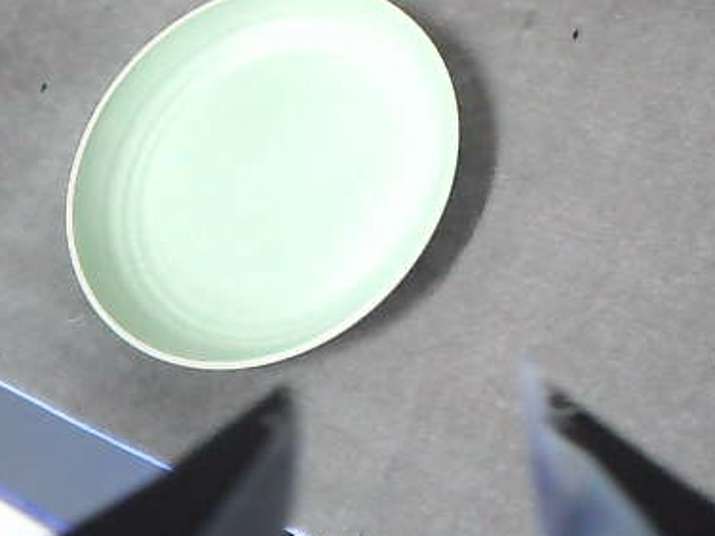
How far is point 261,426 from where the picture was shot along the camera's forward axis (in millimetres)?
112

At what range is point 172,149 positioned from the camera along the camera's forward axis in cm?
44.0

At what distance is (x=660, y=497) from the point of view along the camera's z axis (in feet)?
0.305

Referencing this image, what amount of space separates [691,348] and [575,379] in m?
0.046

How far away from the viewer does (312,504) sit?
363mm

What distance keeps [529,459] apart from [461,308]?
0.225ft

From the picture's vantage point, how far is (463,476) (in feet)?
1.130

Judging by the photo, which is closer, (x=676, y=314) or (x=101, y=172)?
(x=676, y=314)

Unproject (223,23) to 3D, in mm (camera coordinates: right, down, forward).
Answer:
(-68, -124, 437)

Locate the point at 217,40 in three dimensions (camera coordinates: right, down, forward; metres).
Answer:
(-0.071, -0.116, 0.440)

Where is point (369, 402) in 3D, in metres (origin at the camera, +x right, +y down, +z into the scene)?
(0.005, 0.057, 0.367)

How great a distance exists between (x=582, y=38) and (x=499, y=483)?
0.203 m

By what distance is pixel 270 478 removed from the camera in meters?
0.114

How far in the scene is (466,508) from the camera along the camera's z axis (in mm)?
341

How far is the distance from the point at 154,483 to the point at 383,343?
0.909 ft

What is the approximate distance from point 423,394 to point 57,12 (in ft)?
1.058

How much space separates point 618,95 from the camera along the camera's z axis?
37.1 cm

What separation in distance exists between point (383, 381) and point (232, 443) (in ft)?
0.863

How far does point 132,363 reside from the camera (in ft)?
1.362

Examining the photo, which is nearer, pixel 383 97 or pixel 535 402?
pixel 535 402

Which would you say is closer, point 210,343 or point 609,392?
point 609,392

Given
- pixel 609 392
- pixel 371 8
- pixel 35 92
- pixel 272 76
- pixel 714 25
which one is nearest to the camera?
pixel 609 392

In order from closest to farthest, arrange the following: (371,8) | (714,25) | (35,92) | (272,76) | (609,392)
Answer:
1. (609,392)
2. (714,25)
3. (371,8)
4. (272,76)
5. (35,92)
